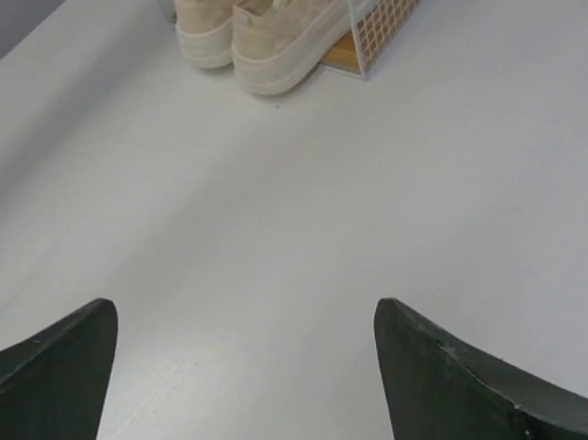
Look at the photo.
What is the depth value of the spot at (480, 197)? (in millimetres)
About 470 millimetres.
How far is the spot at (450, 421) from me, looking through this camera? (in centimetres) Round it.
About 10 centimetres.
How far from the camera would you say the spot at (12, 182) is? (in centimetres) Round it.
About 63 centimetres.
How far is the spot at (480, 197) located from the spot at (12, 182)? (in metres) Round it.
About 0.53 metres.
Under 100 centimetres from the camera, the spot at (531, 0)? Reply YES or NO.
YES.
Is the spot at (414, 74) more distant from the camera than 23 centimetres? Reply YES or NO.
YES.
